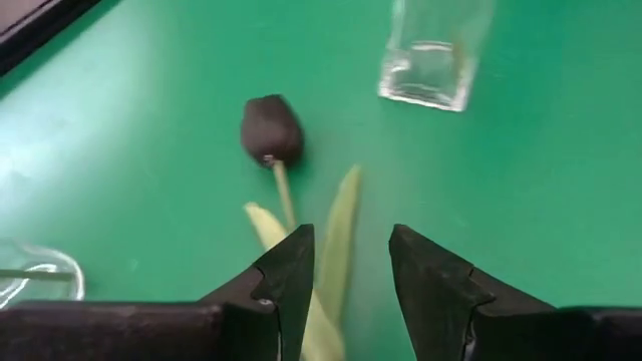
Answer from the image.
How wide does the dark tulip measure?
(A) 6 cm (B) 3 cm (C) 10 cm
(B)
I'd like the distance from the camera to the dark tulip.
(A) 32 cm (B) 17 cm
(B)
